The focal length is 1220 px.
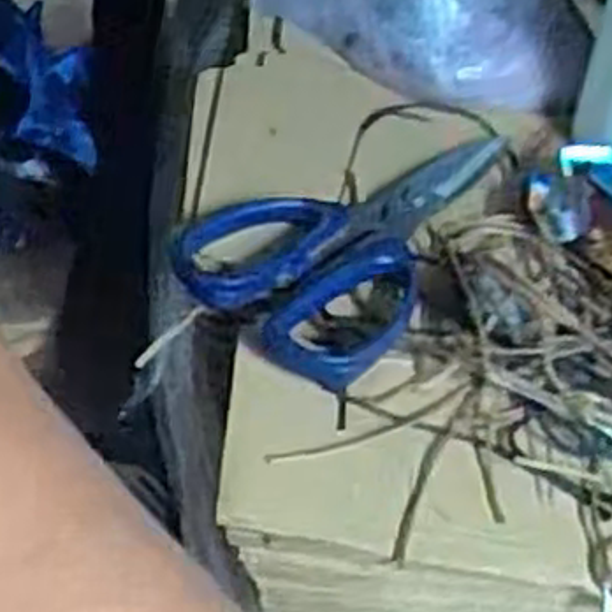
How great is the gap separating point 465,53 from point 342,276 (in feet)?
0.45

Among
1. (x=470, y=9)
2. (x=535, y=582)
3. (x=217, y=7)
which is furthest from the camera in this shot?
(x=217, y=7)

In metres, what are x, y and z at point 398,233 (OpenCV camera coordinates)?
(0.035, -0.028, 0.474)

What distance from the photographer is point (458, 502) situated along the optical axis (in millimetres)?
397

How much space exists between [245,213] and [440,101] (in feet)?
0.40

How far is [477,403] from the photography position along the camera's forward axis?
42.4cm

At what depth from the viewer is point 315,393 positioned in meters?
0.41

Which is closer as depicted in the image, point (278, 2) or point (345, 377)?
point (345, 377)

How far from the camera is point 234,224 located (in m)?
0.46

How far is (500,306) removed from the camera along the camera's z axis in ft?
1.43

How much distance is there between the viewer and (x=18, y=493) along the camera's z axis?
7.75 inches

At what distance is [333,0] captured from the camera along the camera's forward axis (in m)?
0.56

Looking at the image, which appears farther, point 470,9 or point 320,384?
point 470,9

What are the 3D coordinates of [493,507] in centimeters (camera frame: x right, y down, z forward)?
(5.9, 6.3, 39.7)

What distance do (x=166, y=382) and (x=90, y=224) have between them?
0.21 metres

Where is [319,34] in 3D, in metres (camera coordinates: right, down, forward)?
(0.006, -0.125, 0.554)

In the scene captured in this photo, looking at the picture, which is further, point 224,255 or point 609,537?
point 224,255

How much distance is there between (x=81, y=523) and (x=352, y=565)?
0.20 m

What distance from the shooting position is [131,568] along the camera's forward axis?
0.639 feet

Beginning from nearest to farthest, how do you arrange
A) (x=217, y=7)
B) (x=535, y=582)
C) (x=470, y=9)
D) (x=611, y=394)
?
(x=535, y=582) → (x=611, y=394) → (x=470, y=9) → (x=217, y=7)

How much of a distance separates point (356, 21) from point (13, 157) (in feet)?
0.55

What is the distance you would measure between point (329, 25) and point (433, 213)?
0.392 feet

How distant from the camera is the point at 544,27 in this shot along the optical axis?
21.32 inches
